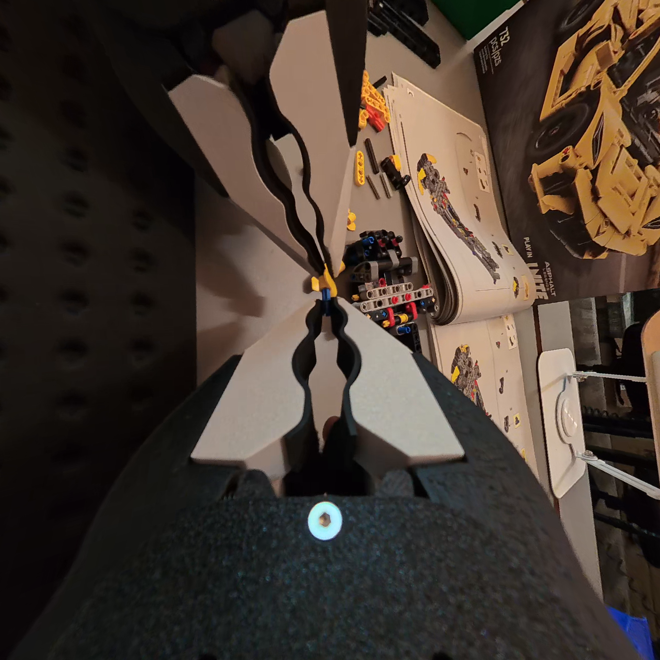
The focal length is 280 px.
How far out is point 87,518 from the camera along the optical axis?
0.377 ft

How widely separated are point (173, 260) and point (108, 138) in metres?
0.061

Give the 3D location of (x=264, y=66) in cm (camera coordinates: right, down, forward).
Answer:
(-2.7, -11.0, 11.5)

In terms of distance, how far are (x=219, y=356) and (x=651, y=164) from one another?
47.8cm

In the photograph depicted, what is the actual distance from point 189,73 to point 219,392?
115mm

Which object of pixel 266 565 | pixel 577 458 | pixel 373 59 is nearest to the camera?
pixel 266 565

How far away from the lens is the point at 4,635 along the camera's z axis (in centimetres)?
10.0

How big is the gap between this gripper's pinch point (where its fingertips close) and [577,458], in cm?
60.1

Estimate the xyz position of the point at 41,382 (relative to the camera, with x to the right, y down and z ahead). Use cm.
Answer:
(-11.6, 2.1, 11.1)

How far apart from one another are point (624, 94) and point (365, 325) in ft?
1.458

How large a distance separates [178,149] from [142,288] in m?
0.064

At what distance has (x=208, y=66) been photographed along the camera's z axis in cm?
10.6

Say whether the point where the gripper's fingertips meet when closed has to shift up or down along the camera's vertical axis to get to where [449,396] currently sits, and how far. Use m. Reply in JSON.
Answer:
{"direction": "down", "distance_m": 0.034}

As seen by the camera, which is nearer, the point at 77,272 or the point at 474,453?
the point at 474,453

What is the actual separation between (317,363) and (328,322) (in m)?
0.033

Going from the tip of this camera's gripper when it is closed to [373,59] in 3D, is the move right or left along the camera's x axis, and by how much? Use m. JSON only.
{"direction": "right", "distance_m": 0.044}

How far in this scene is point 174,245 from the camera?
14.4 centimetres

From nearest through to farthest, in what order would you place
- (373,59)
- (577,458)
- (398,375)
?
1. (398,375)
2. (373,59)
3. (577,458)

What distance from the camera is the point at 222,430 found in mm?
70

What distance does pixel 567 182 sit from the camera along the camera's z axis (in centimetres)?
35.4

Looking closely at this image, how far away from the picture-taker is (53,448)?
0.364 feet

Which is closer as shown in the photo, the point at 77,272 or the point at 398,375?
the point at 398,375

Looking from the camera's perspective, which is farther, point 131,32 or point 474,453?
point 131,32

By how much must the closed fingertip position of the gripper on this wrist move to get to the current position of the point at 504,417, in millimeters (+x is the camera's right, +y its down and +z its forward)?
(225, 128, 204)

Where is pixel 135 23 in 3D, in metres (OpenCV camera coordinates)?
(-0.064, -0.101, 0.091)

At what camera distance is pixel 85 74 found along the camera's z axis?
0.128 meters

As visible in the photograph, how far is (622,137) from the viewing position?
1.022ft
